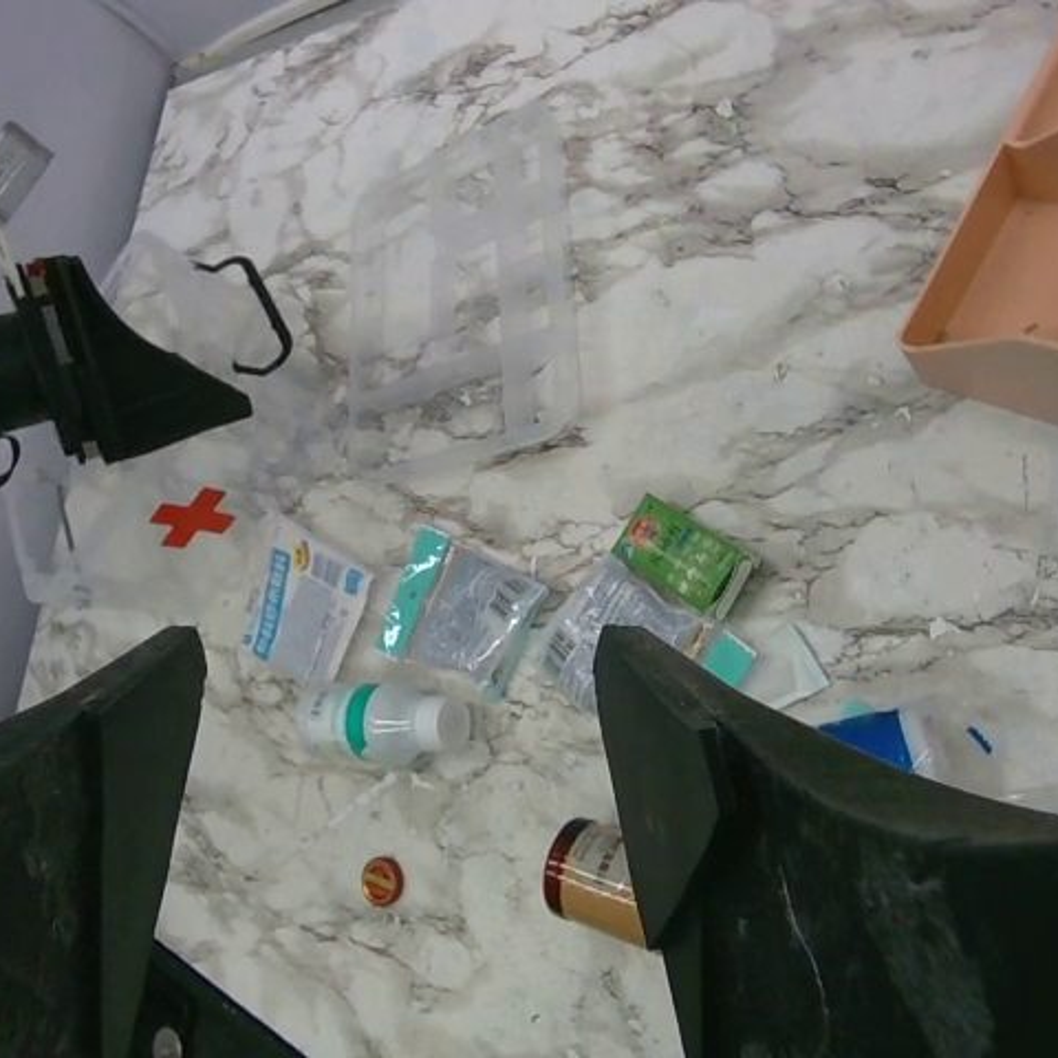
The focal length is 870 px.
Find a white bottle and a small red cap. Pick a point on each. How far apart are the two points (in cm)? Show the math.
White bottle: pixel (393, 715), depth ≈ 45.7 cm
Small red cap: pixel (384, 880), depth ≈ 48.4 cm
Offset across the image ≈ 9.9 cm
Depth offset = 48.4 - 45.7 = 2.7 cm
Total distance = √(offset across the image² + depth offset²) = √(9.9² + 2.7²) = 10.3 cm
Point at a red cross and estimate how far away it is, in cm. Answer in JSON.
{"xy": [195, 519], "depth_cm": 67.1}
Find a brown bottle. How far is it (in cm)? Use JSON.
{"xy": [600, 876], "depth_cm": 36.3}
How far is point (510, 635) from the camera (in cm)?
44.8
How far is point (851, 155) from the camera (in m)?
0.40
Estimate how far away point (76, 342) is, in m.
0.41
